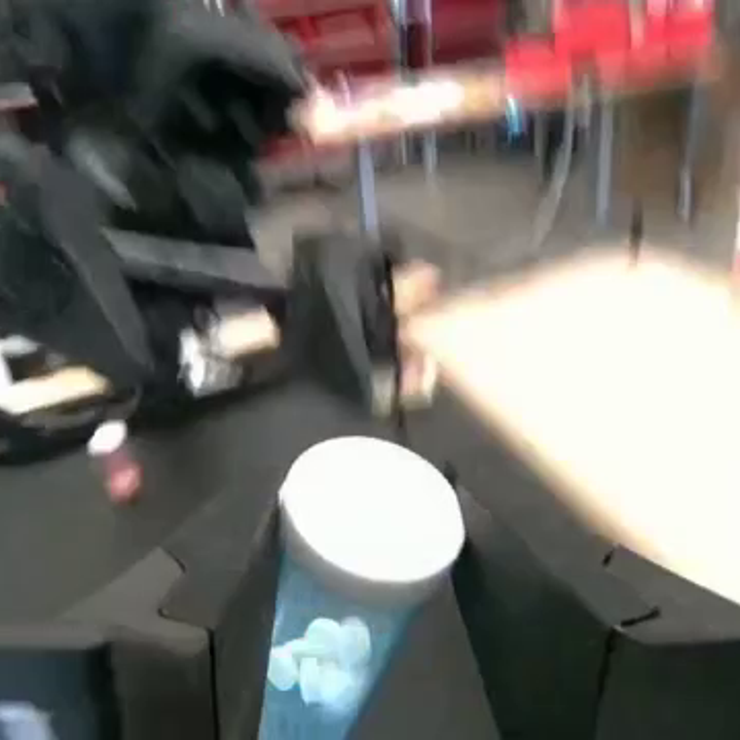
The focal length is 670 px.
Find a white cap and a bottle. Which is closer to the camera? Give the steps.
White cap: at (371, 510), depth ≈ 9.5 cm
Bottle: at (112, 451), depth ≈ 55.9 cm
Comparison: 9.5 < 55.9
Answer: white cap
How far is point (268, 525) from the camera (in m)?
0.08
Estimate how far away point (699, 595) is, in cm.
6.2
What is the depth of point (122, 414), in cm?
68.0
